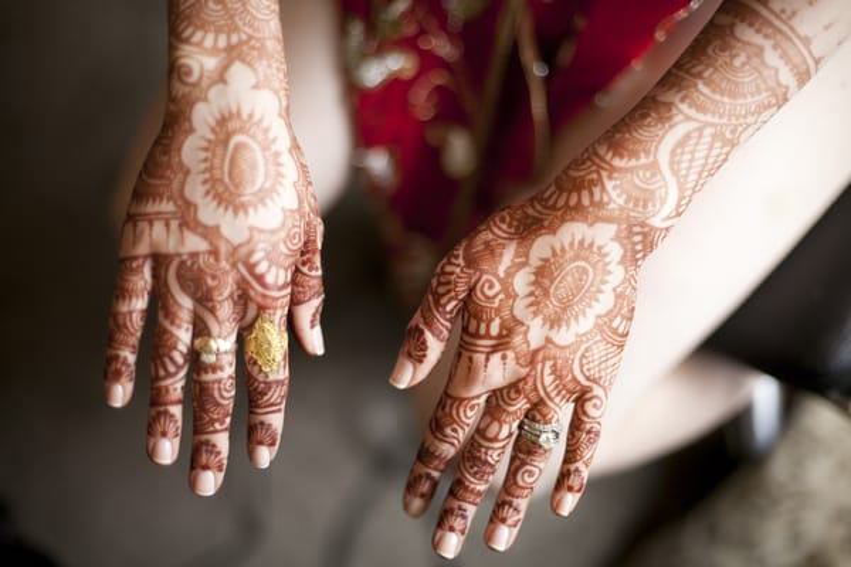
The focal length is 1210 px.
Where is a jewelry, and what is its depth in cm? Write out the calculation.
Pixel: (267, 343)
Endpoints: (261, 313), (270, 372)
Size in the image = √((270 - 261)² + (372 - 313)²) = 60 px
Real size ≈ 2.9 cm
Distance from the camera = focal length · real size / size in the image = 1210 · 2.9 / 60 = 58.5 cm
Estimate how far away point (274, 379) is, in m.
0.602
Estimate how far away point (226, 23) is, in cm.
62.6
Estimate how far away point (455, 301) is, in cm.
59.1
